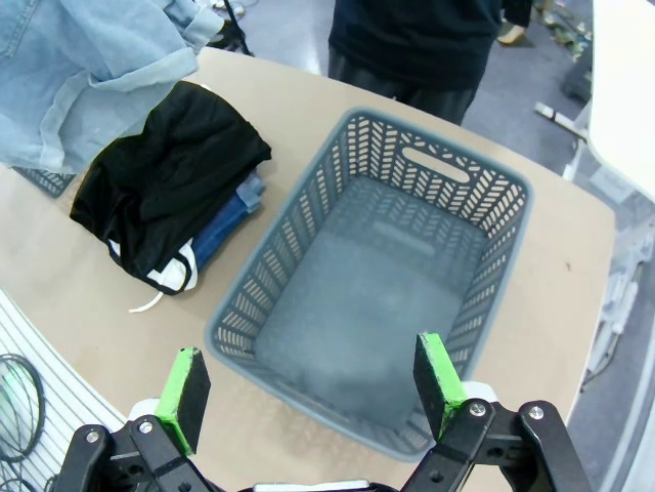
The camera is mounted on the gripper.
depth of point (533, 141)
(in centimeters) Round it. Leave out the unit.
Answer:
158
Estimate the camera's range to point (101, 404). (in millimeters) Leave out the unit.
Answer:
412
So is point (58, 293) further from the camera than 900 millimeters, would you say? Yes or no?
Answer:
no
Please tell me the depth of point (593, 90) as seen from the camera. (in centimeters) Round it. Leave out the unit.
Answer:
58
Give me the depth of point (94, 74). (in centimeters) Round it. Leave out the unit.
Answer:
25
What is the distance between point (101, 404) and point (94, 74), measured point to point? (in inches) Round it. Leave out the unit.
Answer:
16
